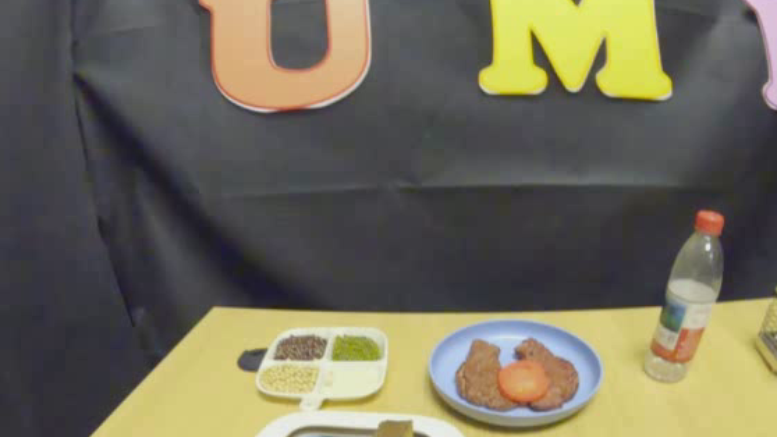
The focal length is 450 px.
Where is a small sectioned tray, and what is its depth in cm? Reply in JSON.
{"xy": [302, 372], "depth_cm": 53.3}
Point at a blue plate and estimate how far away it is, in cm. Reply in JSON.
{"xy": [506, 330], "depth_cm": 58.4}
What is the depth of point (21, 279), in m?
0.598
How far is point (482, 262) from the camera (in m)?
0.769
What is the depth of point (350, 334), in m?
0.622
